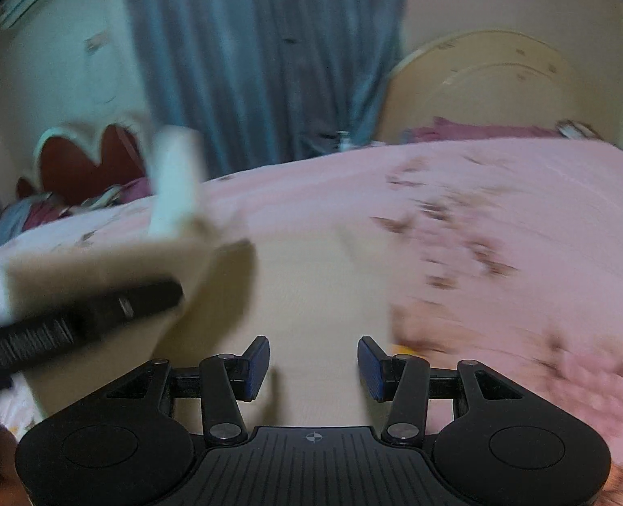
Operator: distance camera the surface at <481, 105>
Report lengths in centimeters. Reply in plain English.
Robot: It's 134.9 cm away.
Operator: What is the distance between the camera and the surface at <235, 293>? Report lengths in centimeters. Reply in plain English.
Robot: Looks like 27.4 cm.
Operator: closer one? the surface at <258, 243> / the surface at <528, 160>
Reply in plain English.
Robot: The closer one is the surface at <258, 243>.
